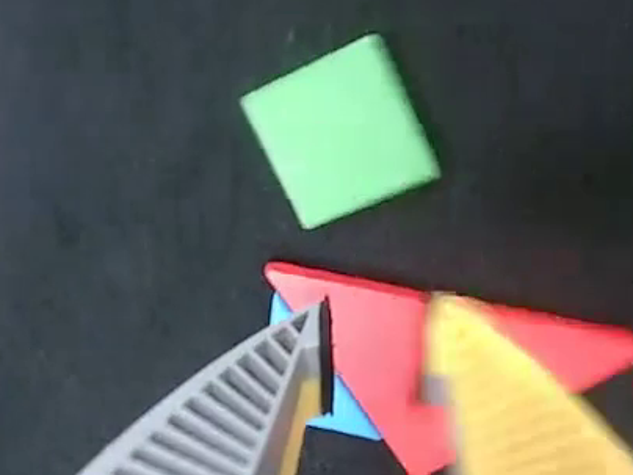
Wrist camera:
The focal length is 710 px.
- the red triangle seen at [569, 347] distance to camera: 0.17 m
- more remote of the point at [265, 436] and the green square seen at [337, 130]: the green square seen at [337, 130]
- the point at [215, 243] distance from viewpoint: 0.19 m
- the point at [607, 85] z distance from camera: 0.16 m
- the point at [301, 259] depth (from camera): 0.18 m
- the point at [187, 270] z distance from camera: 0.19 m
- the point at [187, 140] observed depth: 0.18 m
